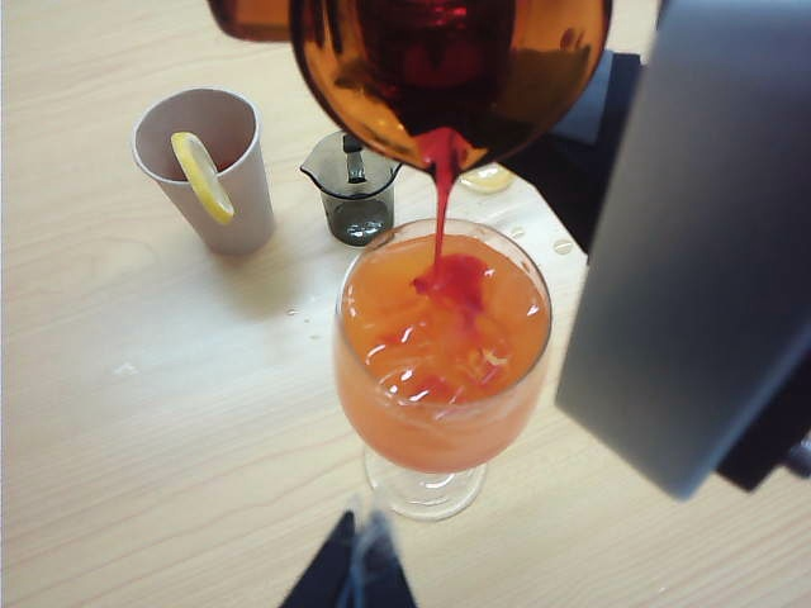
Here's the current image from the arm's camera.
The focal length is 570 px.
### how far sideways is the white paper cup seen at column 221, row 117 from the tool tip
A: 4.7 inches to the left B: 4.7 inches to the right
A

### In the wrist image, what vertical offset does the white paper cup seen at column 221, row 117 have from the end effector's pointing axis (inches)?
0.2 inches up.

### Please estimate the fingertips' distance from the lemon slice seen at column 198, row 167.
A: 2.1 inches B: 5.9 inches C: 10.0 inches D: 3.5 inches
C

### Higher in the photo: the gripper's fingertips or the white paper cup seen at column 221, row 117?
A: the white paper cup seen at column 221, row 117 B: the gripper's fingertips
A

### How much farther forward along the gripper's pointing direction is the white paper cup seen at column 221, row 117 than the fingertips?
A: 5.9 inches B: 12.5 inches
B

